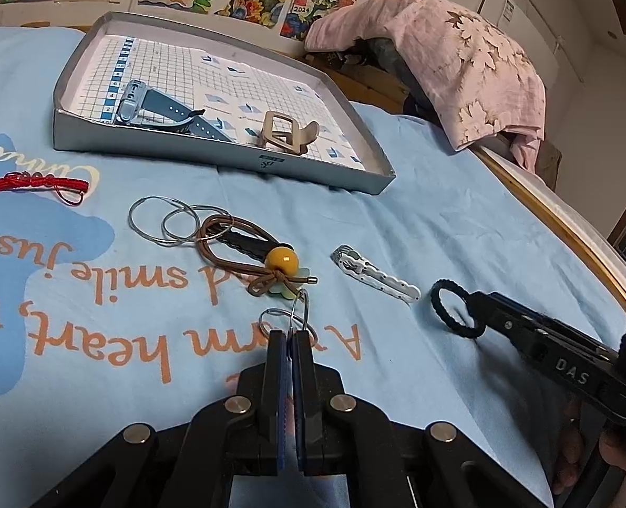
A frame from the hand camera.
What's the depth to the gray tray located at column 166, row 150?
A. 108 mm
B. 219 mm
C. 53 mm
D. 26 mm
B
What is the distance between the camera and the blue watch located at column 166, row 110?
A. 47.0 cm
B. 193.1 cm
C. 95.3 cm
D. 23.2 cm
D
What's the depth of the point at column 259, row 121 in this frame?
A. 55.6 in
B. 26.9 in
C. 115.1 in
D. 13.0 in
D
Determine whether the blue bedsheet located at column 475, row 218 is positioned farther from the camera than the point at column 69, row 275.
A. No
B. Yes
B
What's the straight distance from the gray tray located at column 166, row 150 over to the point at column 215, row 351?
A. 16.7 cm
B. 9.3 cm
A
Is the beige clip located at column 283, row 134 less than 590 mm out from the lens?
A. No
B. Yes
B
